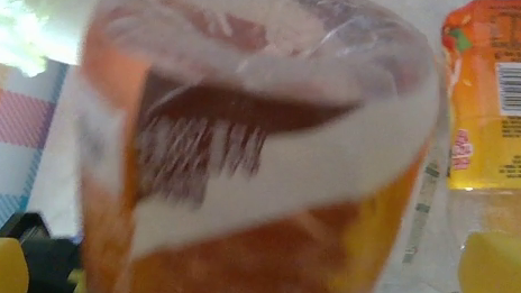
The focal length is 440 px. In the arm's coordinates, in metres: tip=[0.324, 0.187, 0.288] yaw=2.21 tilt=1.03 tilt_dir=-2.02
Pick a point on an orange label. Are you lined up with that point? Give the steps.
Orange label: at (492, 37)
Going straight down, the gripper lands at: (496, 271)
Error right in the picture ≈ 0.039 m
Error up in the picture ≈ 0.136 m
Picture right, in the arm's axes = (cos(yaw), sin(yaw)) = (cos(2.21), sin(2.21)) = (-0.597, 0.803)
Picture up, in the arm's axes = (-sin(yaw), cos(yaw)) = (-0.803, -0.597)
Move = error right × picture right + error up × picture up = 0.039 × (-0.597, 0.803) + 0.136 × (-0.803, -0.597) = (-0.132, -0.050) m
New position = tip + move = (0.324, 0.187) + (-0.132, -0.050) = (0.192, 0.137) m
Length of the move = √((-0.132)² + (-0.050)²) = 0.141 m
Lined up (within 0.02 m)? 0.141 ≥ 0.02, so no
